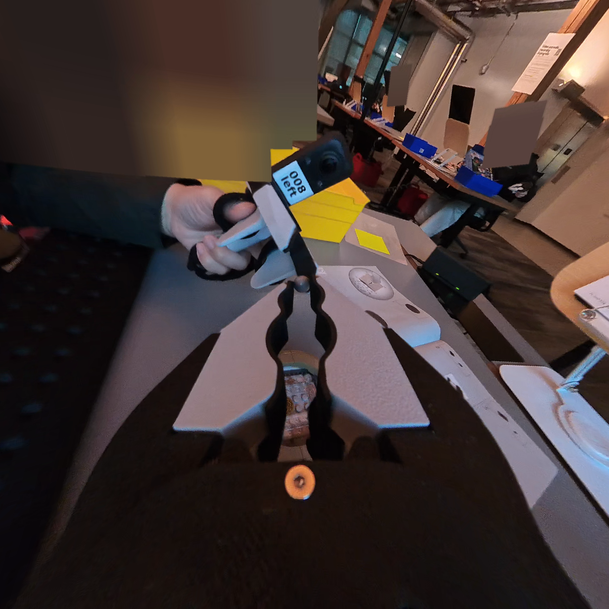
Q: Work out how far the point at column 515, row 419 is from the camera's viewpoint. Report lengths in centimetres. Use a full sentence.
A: The z-distance from the camera to the point at column 515, row 419 is 34.4 centimetres.
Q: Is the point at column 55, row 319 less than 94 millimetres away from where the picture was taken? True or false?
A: False
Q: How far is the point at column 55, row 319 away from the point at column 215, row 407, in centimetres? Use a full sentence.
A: A string stretched from the point at column 55, row 319 to the point at column 215, row 407 would measure 22.9 centimetres.
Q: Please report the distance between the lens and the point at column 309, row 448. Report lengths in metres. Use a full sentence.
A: The point at column 309, row 448 lies at roughly 0.195 metres from the camera.
